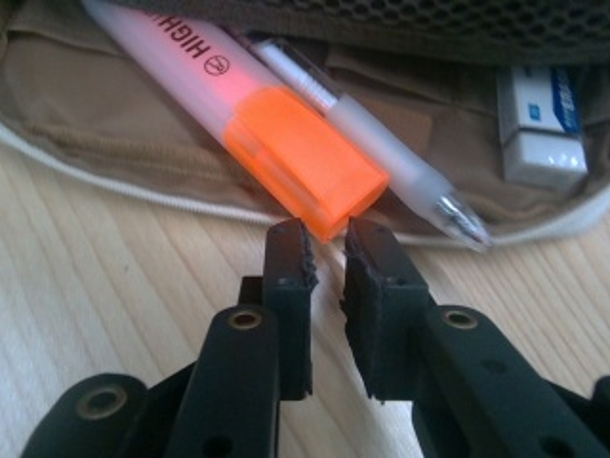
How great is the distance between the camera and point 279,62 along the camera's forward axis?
0.12m

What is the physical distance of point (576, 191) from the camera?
0.13 metres

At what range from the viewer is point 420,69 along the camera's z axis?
137 mm

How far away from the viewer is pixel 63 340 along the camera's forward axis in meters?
0.11

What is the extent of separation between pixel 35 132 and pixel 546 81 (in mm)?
156

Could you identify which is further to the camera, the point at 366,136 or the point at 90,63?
the point at 90,63

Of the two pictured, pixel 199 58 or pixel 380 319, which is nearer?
pixel 380 319

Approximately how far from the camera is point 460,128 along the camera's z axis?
0.433 ft

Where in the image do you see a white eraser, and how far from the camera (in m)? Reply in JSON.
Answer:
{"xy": [542, 128], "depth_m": 0.121}

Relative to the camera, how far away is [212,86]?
104 millimetres

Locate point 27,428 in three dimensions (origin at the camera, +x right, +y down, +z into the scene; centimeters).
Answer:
(-7.0, 5.0, 10.1)

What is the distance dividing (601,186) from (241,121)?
107 mm

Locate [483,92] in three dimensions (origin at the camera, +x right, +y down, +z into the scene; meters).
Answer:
(0.058, -0.044, 0.137)

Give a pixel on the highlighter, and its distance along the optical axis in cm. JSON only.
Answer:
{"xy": [265, 132], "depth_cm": 9.8}

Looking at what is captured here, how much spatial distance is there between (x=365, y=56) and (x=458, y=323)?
0.317 feet

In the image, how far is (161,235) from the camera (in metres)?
0.12

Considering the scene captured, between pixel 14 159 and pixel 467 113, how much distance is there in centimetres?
14.6

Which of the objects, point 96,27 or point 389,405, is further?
point 96,27

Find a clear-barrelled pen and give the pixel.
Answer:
[391, 159]

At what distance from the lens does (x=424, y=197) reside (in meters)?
0.09
